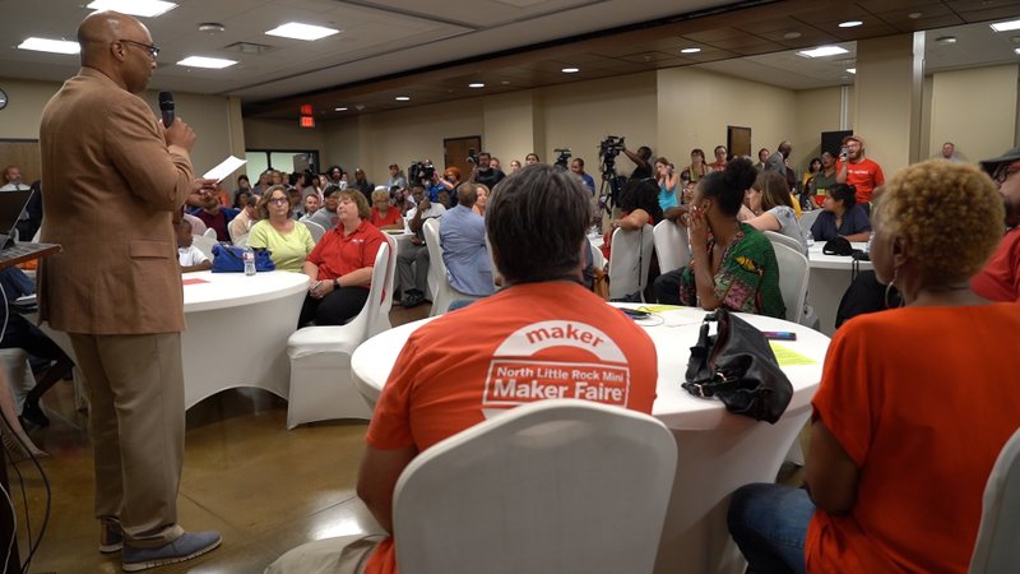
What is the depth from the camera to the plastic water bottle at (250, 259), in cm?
356.1
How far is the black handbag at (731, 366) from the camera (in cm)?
137.4
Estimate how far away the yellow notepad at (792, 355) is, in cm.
169.4
